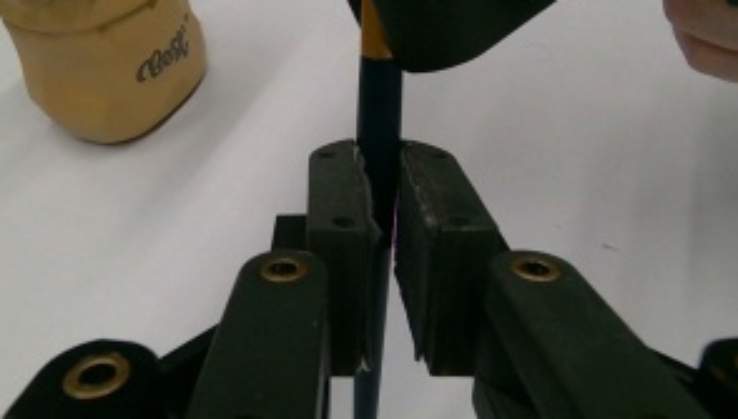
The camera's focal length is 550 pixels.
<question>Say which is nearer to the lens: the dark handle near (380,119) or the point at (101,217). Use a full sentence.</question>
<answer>Measured from the camera, the closer of the dark handle near (380,119) and the point at (101,217) is the dark handle near (380,119).</answer>
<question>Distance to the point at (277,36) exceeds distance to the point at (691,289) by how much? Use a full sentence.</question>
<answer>Subtracting the depth of the point at (691,289) from that of the point at (277,36) gives 0.099 m.</answer>
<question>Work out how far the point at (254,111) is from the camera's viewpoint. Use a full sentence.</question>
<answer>Measured from the camera, the point at (254,111) is 0.259 m away.</answer>
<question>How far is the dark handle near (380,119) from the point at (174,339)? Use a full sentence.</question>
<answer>The dark handle near (380,119) and the point at (174,339) are 0.135 m apart.</answer>
